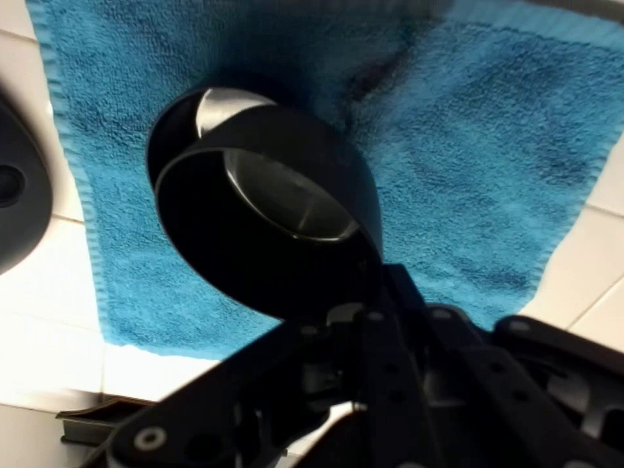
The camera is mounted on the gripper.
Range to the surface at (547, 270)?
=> I'd say 316mm.
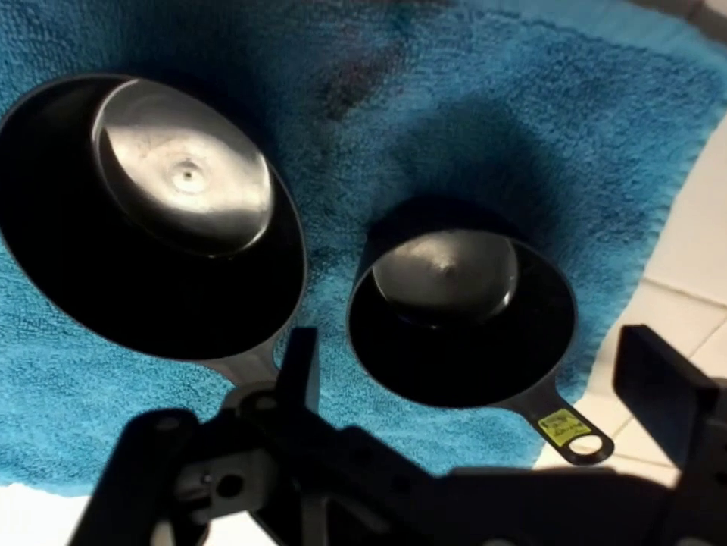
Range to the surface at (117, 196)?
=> I'd say 202mm.
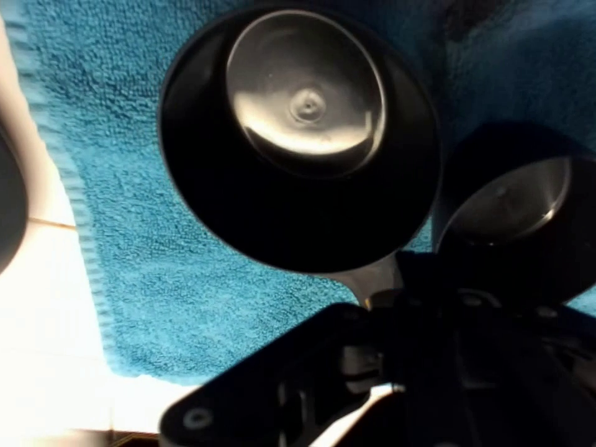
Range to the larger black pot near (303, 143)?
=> I'd say 188mm.
